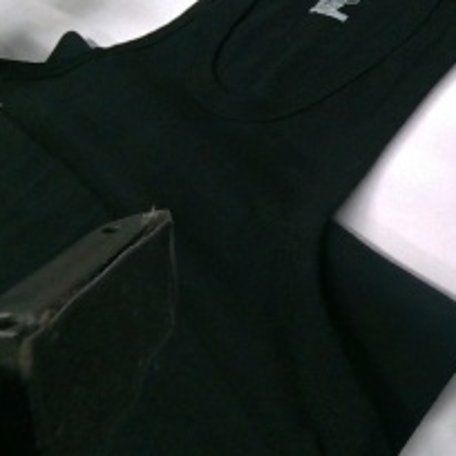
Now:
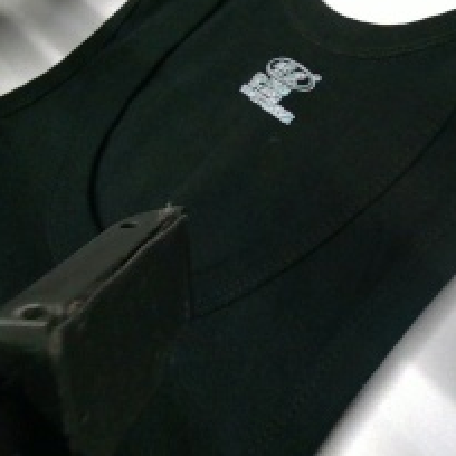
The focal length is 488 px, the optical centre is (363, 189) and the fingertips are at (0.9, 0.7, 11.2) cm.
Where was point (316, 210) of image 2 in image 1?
[365, 55]
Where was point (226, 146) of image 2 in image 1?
[305, 37]
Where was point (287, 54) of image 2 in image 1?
out of view
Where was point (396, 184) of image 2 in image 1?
[406, 42]
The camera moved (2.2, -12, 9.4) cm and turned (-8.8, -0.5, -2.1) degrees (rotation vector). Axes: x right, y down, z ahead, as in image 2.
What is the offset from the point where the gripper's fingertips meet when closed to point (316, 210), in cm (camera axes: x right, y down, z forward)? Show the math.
Same point in image 1: (365, 55)
Lens distortion: small
With the camera's turn undone = (365, 55) rotated by (8.8, 0.5, 2.1) degrees = (376, -30)
Shift in y = -30 - 210 = -240 px
Pixels from centre = -30 - 189 = -219 px
Depth = (focal length * move down - pixels from centre * move ahead) / shift = (488 * (-12) - (-219) * 9.4) / (-240) = (-5856 - (-2058.6)) / (-240) = -3797.4 / (-240) = 15.8 cm
Right of the camera = (x - centre x) * depth / focal length = (316 - 363) * 15.8 / 488 = -1.5 cm
Down from the camera = (y - centre y) * depth / focal length = (210 - 189) * 15.8 / 488 = 0.7 cm
Offset = (right, down, depth) - fingertips = (-1.5, 0.7, 15.8) - (0.9, 0.7, 11.2) = (-2.4, 0.0, 4.6) cm
Between the fingers? no
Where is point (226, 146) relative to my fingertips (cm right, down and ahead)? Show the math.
Same point in image 1: (305, 37)
Lens distortion: small
With the camera's turn undone = (305, 37) rotated by (8.8, 0.5, 2.1) degrees = (313, -52)
Shift in y = -52 - 146 = -198 px
Pixels from centre = -52 - 189 = -241 px
Depth = (focal length * move down - pixels from centre * move ahead) / shift = (488 * (-12) - (-241) * 9.4) / (-198) = (-5856 - (-2265.4)) / (-198) = -3590.6 / (-198) = 18.1 cm
Right of the camera = (x - centre x) * depth / focal length = (226 - 363) * 18.1 / 488 = -5.1 cm
Down from the camera = (y - centre y) * depth / focal length = (146 - 189) * 18.1 / 488 = -1.6 cm
Offset = (right, down, depth) - fingertips = (-5.1, -1.6, 18.1) - (0.9, 0.7, 11.2) = (-6.0, -2.3, 6.9) cm
Between the fingers? no
